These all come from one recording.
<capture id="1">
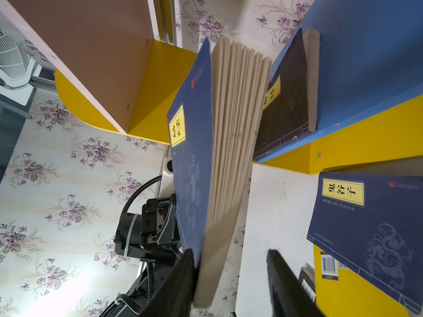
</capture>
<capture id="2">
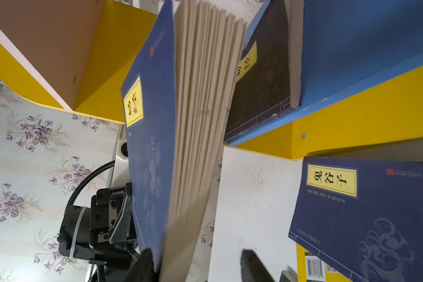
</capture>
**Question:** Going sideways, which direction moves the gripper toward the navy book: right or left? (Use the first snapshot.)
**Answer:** right

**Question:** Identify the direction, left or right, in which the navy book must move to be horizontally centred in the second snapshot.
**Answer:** left

